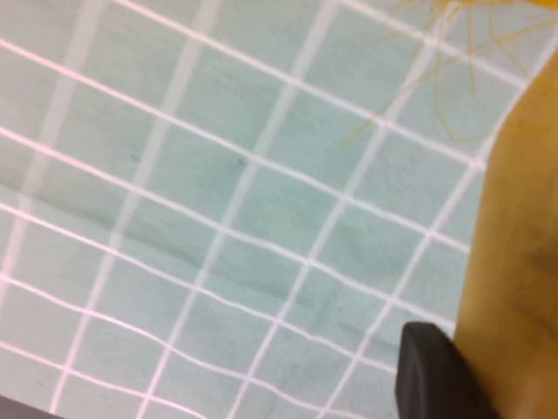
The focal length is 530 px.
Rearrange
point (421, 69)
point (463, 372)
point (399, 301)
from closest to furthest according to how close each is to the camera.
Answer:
point (463, 372), point (421, 69), point (399, 301)

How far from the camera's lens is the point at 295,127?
24.6 cm

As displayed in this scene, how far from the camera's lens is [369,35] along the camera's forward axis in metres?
0.230

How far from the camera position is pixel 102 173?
26.0cm

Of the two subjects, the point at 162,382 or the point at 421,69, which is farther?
the point at 162,382

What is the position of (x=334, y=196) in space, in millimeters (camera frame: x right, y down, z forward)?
(28, -12, 257)

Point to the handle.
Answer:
(518, 243)

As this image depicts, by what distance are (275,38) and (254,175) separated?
0.062 metres

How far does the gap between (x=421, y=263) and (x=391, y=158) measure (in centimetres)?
5.7

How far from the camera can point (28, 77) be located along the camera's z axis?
0.809 feet

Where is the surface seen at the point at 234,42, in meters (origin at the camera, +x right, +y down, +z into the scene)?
(-0.019, -0.079, 0.235)

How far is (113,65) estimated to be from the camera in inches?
9.53

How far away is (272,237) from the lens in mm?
266

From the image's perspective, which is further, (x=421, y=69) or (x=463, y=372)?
(x=421, y=69)

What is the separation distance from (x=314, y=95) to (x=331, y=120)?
0.54 inches

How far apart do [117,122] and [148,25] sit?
0.153 feet

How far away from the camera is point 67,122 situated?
25.2 cm

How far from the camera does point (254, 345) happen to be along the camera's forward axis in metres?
0.290
